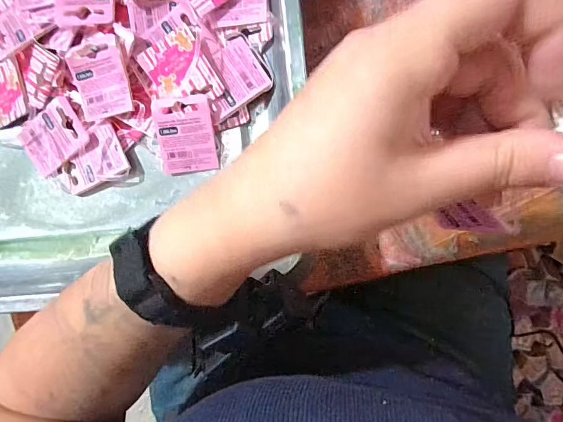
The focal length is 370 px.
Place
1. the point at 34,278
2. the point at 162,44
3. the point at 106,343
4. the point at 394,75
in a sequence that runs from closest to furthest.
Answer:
the point at 394,75, the point at 106,343, the point at 162,44, the point at 34,278

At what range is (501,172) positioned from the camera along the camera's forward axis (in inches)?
5.05

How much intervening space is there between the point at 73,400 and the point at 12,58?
0.274 meters

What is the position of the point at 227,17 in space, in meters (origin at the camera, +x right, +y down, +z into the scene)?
(-0.043, -0.152, 0.290)

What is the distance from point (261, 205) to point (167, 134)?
0.188 metres

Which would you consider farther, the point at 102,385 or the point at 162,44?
the point at 162,44

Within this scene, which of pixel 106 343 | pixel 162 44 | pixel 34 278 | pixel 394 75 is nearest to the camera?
pixel 394 75

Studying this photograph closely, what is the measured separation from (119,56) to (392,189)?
25.3 centimetres

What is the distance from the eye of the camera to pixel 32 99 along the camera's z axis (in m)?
0.302

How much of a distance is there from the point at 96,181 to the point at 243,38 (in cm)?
17.0

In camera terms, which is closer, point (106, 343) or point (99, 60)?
point (106, 343)

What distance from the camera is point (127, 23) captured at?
0.288m

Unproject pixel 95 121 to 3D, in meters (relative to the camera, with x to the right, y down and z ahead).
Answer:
(-0.156, -0.075, 0.306)

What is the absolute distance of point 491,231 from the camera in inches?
11.72

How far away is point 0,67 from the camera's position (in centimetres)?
30.5

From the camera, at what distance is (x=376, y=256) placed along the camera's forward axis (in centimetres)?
30.2

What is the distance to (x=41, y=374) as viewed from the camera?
0.198 meters

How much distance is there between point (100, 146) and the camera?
0.998ft

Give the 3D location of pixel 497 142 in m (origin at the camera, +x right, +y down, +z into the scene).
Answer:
(0.073, -0.023, 0.129)

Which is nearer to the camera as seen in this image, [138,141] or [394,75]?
[394,75]

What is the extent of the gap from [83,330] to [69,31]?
9.33 inches

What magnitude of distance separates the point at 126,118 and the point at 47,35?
0.091 meters

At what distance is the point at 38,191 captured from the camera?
0.319 m
